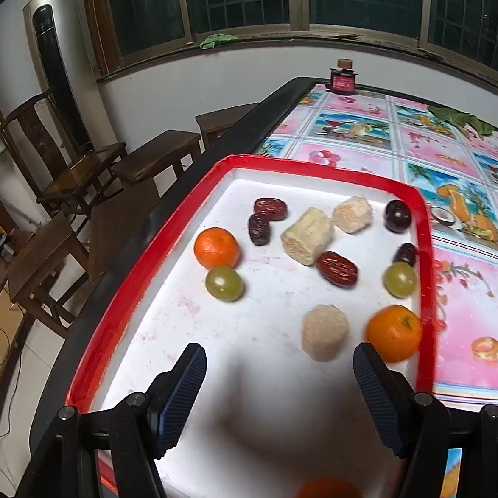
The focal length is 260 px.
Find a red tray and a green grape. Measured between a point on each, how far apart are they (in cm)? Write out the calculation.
Red tray: at (122, 292), depth ~ 16.0 cm
Green grape: at (224, 283), depth ~ 17.2 cm
Difference across the image ~ 7.4 cm
Depth difference = 17.2 - 16.0 = 1.2 cm
Total distance = sqrt(difference across the image**2 + depth difference**2) = sqrt(7.4**2 + 1.2**2) = 7.5 cm
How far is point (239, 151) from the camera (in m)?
0.317
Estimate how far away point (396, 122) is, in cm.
38.8
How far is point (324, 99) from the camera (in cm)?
45.4
